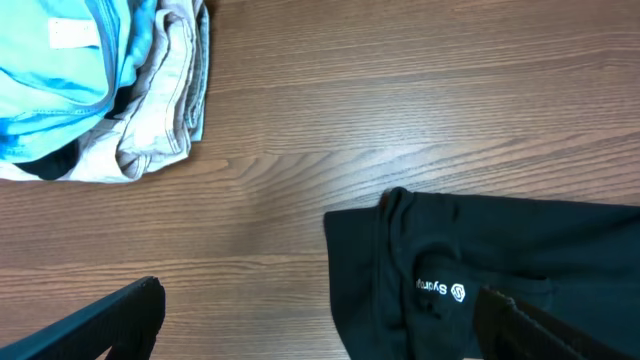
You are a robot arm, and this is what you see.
The white tag: still ahead of the fingertips after they advance 9 cm in the direction they face?
Answer: yep
To point the jaws dead-on at the light blue garment located at (61,83), how much should they move horizontally and vertically in the gripper frame (centimeters)?
Answer: 21.0 left; 2.8 up
For the fabric located at (430,246), what's the left/right correction for the gripper (centimeters)?
Answer: 12.0 right
